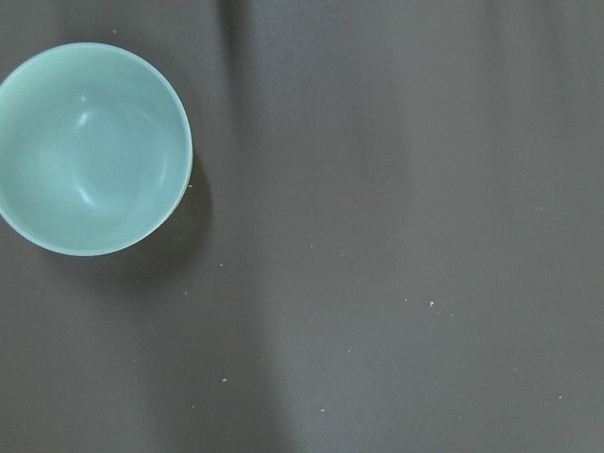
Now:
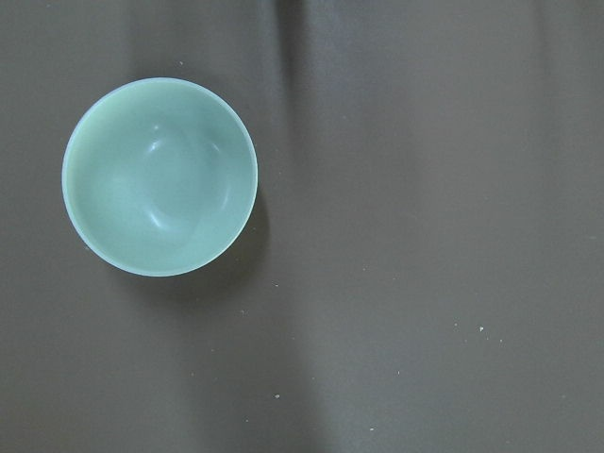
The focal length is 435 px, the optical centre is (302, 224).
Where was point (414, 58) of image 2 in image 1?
[359, 27]
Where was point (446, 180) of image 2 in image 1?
[394, 153]
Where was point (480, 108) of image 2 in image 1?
[427, 78]
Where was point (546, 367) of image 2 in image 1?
[496, 340]
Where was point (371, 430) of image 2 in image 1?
[322, 411]
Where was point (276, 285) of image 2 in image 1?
[221, 265]
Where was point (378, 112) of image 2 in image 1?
[323, 83]
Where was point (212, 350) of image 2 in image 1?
[154, 335]
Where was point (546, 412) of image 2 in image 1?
[496, 386]
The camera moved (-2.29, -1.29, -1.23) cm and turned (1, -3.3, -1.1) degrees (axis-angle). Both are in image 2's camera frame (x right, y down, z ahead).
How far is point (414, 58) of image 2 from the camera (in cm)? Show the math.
Same point in image 1: (359, 27)
Lens distortion: small
With the camera's turn undone = (359, 27) rotated by (-1, 3.3, 1.1) degrees = (388, 36)
Shift in x = 388 − 414 = -26 px
Pixels from centre = 388 − 302 = 86 px
Depth = (focal length × move right − pixels from centre × move ahead) / shift = (435 × (-2.29) − 86 × (-1.23)) / (-26) = (-996.15 − (-105.78)) / (-26) = -890.37 / (-26) = 34.2 cm
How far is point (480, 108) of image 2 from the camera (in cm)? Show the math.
Same point in image 1: (427, 78)
Lens distortion: small
With the camera's turn undone = (427, 78) rotated by (-1, 3.3, 1.1) degrees = (457, 86)
Shift in x = 457 − 480 = -23 px
Pixels from centre = 457 − 302 = 155 px
Depth = (focal length × move right − pixels from centre × move ahead) / shift = (435 × (-2.29) − 155 × (-1.23)) / (-23) = (-996.15 − (-190.65)) / (-23) = -805.5 / (-23) = 35.0 cm
